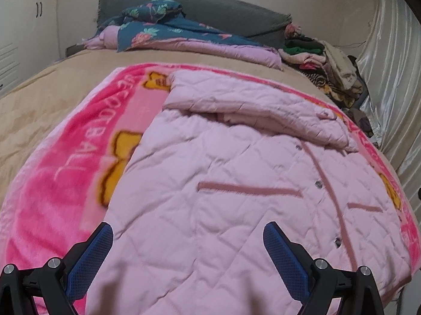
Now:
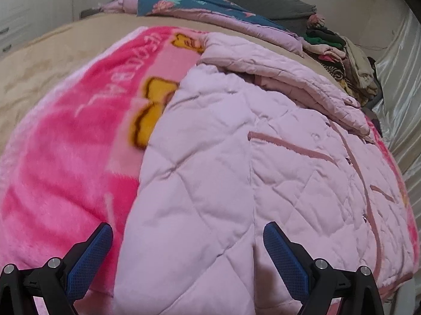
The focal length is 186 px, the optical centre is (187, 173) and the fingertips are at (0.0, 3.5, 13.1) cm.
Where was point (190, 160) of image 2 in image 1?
[137, 222]
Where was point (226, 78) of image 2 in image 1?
[186, 123]
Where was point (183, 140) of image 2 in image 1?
[133, 203]
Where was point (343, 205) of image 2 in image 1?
[303, 238]
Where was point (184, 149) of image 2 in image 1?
[132, 212]
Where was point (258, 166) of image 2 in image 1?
[204, 216]
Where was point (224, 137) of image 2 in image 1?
[171, 194]
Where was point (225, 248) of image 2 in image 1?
[166, 292]
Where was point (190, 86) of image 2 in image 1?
[147, 142]
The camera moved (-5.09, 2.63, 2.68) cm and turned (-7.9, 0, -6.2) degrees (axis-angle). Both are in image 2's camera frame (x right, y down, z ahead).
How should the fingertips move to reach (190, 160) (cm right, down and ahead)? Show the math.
Match in image 1: (137, 222)
Lens distortion: small
Without the rotation = (137, 222) rotated by (7.9, 0, 6.2) degrees = (135, 190)
Disparity in x = 135 - 190 = -55 px
Pixels from centre = 135 - 187 = -52 px
Depth = (focal length * move right - pixels from centre * move ahead) / disparity = (186 * (-5.09) - (-52) * 2.68) / (-55) = (-946.74 - (-139.36)) / (-55) = -807.38 / (-55) = 14.7 cm
Right of the camera = (x - centre x) * depth / focal length = (190 - 187) * 14.7 / 186 = 0.2 cm
Down from the camera = (y - centre y) * depth / focal length = (160 - 173) * 14.7 / 186 = -1.0 cm
Offset = (right, down, depth) - fingertips = (0.2, -1.0, 14.7) - (0.0, 3.5, 13.1) = (0.2, -4.5, 1.6) cm
Is that point where the fingertips would close? no
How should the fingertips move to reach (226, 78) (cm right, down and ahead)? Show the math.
Match in image 1: (186, 123)
Lens distortion: too large to triangulate
Estimated depth: about 26.1 cm
Right of the camera: about 6.2 cm
Down from the camera: about -15.1 cm
Offset = (right, down, depth) - fingertips = (6.2, -15.1, 26.1) - (0.0, 3.5, 13.1) = (6.2, -18.6, 13.0) cm
Is that point where the fingertips would close? no
